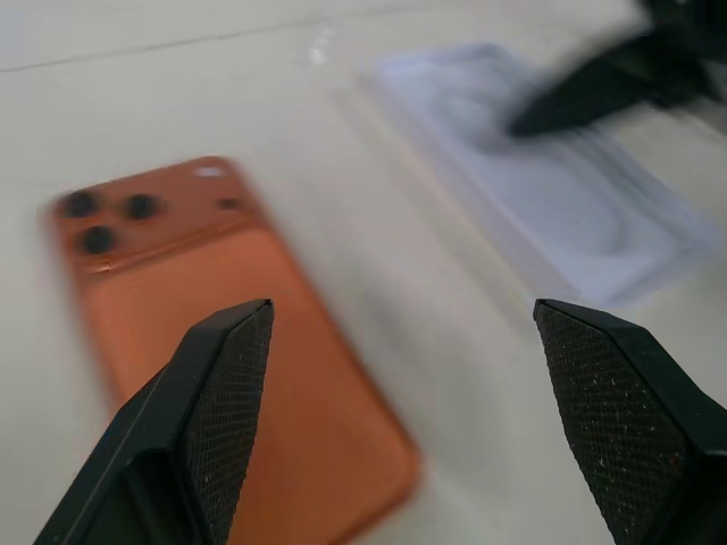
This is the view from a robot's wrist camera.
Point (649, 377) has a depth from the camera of 6.6 centimeters.
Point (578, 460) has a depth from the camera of 8.4 centimeters.
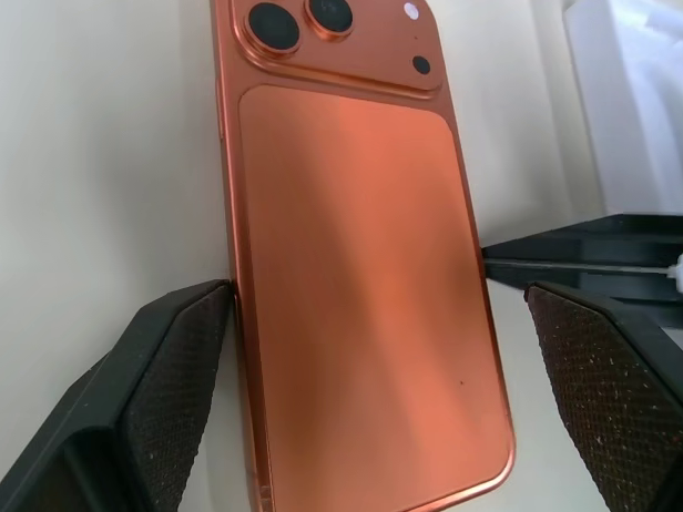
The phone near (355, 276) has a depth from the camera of 10.2 centimeters.
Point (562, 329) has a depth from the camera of 8.6 centimeters.
